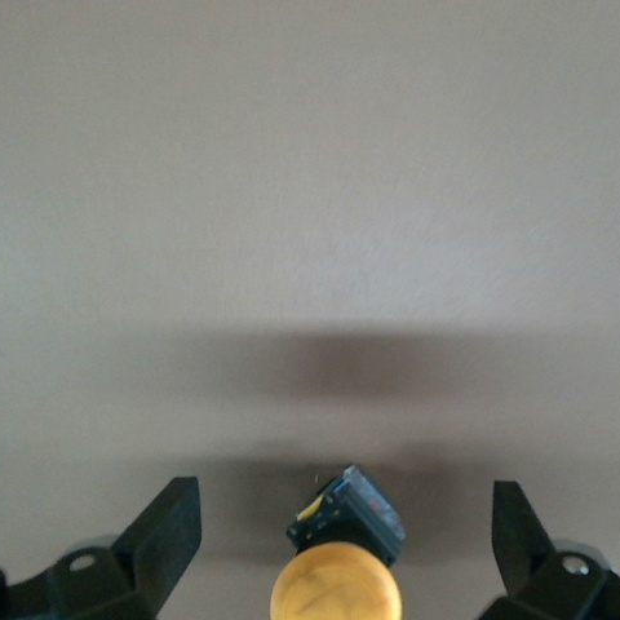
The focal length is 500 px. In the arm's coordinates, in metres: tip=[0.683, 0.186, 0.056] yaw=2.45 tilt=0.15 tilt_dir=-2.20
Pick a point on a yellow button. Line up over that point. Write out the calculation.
Yellow button: pixel (344, 579)
Going straight down, the gripper lands at: (360, 450)
Error right in the picture ≈ 0.000 m
Error up in the picture ≈ -0.017 m
Picture right, in the arm's axes = (cos(yaw), sin(yaw)) = (cos(2.45), sin(2.45)) = (-0.770, 0.638)
Picture up, in the arm's axes = (-sin(yaw), cos(yaw)) = (-0.638, -0.770)
Move = error right × picture right + error up × picture up = 0.000 × (-0.770, 0.638) + (-0.017) × (-0.638, -0.770) = (0.011, 0.013) m
Target = tip + move = (0.683, 0.186) + (0.011, 0.013) = (0.694, 0.199) m
Distance to move = √(0.011² + 0.013²) = 0.017 m
Lined up before the move (within 0.02 m)? 0.017 < 0.02, so yes
